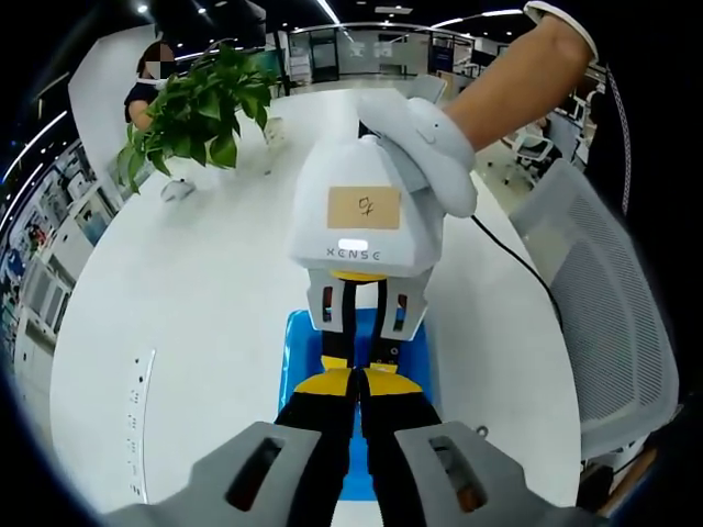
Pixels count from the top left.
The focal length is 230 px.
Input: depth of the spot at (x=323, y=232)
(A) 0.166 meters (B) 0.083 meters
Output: (B) 0.083 meters
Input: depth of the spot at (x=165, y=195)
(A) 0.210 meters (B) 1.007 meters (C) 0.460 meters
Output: (C) 0.460 meters
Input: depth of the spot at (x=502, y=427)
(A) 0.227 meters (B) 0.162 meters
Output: (B) 0.162 meters
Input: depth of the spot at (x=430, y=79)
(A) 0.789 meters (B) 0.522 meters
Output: (A) 0.789 meters
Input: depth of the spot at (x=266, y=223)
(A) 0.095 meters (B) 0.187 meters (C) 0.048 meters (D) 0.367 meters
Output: (D) 0.367 meters
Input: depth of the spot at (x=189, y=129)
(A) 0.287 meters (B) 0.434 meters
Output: (A) 0.287 meters
